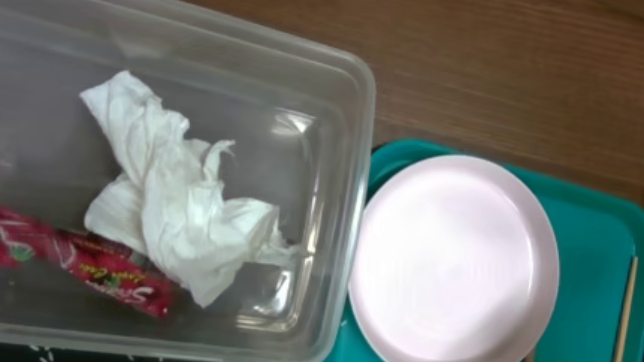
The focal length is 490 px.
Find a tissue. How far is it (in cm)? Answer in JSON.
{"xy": [159, 211], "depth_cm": 30.0}
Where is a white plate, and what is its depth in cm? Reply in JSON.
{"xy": [454, 278], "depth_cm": 40.8}
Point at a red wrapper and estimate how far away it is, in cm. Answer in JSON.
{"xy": [17, 238], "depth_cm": 30.1}
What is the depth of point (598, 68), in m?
0.457
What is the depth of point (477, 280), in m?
0.413
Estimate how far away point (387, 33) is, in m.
0.399
